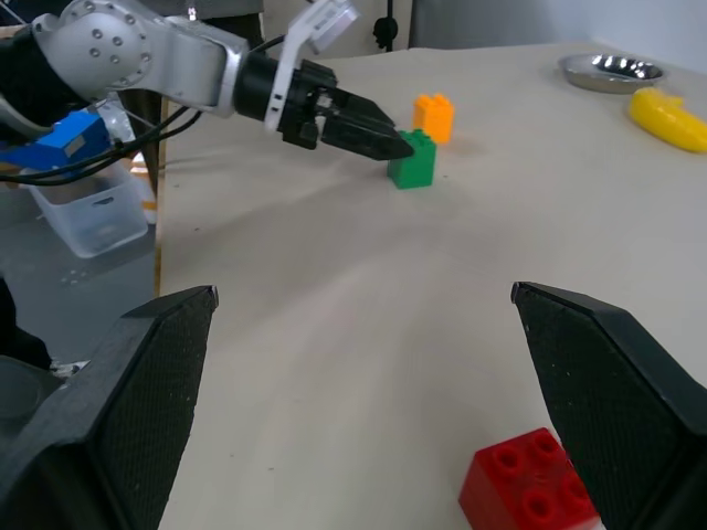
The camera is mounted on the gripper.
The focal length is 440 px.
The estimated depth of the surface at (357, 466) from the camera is 7.6 inches.
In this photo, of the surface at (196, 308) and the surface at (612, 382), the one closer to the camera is the surface at (612, 382).
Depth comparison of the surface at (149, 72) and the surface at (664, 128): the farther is the surface at (664, 128).
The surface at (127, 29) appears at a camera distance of 11.1 inches.
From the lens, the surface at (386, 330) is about 10.0 inches away.
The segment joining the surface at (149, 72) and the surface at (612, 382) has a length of 13.1 inches.
